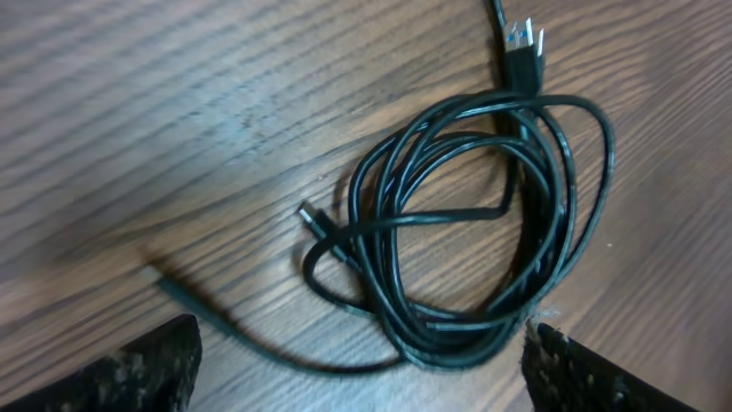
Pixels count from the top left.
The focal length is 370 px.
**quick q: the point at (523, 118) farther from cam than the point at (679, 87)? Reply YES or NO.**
NO

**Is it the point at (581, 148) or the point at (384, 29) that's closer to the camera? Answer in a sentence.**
The point at (384, 29) is in front.

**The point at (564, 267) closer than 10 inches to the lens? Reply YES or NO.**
YES

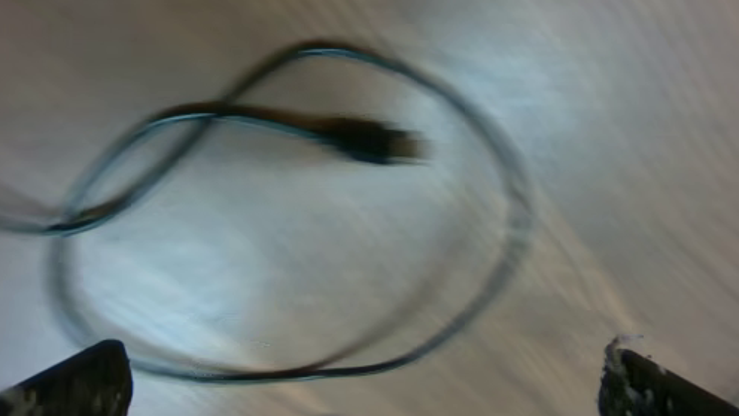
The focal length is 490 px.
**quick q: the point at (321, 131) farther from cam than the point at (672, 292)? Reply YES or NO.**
NO

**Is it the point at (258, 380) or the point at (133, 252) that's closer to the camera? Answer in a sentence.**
The point at (133, 252) is in front.

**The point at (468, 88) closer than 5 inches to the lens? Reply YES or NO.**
NO

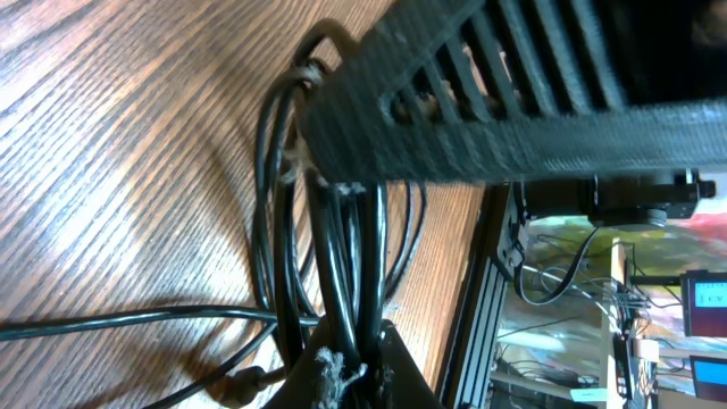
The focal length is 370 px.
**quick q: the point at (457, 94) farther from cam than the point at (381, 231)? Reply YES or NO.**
NO

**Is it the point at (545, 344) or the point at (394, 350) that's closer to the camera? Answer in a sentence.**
The point at (394, 350) is in front.

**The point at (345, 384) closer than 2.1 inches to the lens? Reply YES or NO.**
NO

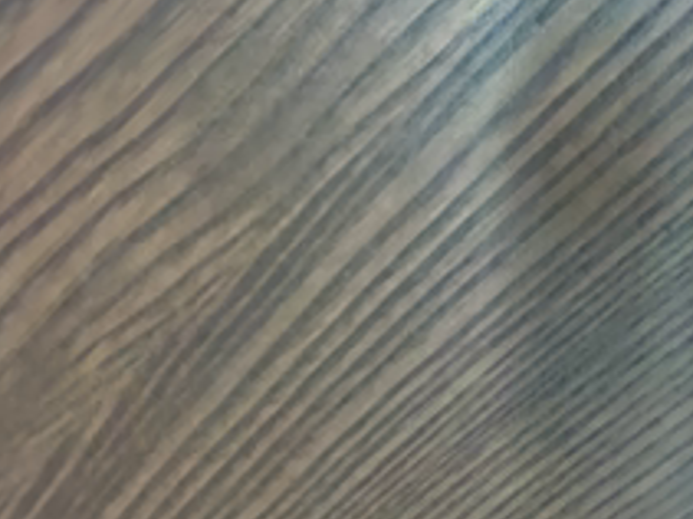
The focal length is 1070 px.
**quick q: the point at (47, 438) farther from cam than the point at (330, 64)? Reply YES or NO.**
YES

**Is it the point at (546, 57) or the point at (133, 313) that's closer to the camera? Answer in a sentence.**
The point at (546, 57) is in front.

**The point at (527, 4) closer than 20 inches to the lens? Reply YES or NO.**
YES

